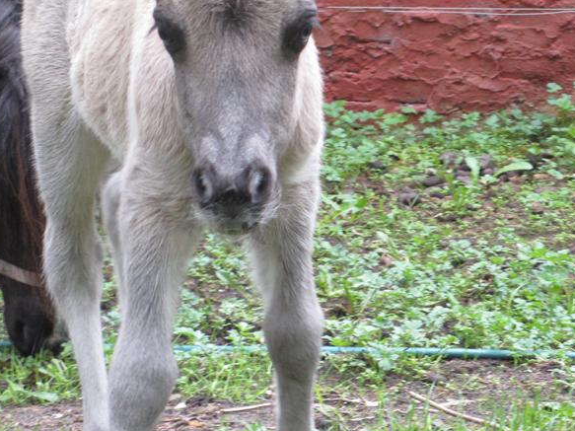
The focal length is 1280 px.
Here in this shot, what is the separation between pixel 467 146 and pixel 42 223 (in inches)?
119

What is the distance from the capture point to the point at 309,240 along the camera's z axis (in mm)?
3509

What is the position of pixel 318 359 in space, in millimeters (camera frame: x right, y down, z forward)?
(83, 396, 3557)

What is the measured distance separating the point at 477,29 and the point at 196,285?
2.82 meters

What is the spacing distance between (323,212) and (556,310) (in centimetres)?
172

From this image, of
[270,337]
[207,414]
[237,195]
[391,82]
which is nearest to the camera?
[237,195]

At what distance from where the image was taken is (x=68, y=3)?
14.0 ft

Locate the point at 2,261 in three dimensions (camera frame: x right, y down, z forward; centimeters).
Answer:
(-117, 19, 521)

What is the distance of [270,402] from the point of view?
15.1ft

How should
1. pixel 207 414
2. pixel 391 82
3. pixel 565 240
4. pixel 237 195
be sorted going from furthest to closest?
pixel 391 82, pixel 565 240, pixel 207 414, pixel 237 195

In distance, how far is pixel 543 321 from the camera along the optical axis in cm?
496

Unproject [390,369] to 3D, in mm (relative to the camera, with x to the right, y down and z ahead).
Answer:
(372, 559, 4711)

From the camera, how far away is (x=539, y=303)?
5163 millimetres

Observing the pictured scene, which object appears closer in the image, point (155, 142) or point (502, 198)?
point (155, 142)

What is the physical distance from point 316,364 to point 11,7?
8.60 feet

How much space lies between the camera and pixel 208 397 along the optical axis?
15.4 ft

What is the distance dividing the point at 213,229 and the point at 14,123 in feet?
7.26

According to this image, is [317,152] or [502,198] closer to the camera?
[317,152]

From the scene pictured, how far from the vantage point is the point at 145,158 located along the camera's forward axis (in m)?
3.35

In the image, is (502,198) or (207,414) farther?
(502,198)

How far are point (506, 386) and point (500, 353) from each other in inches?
10.1

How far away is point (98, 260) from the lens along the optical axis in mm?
4327

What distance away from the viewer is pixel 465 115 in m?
7.72
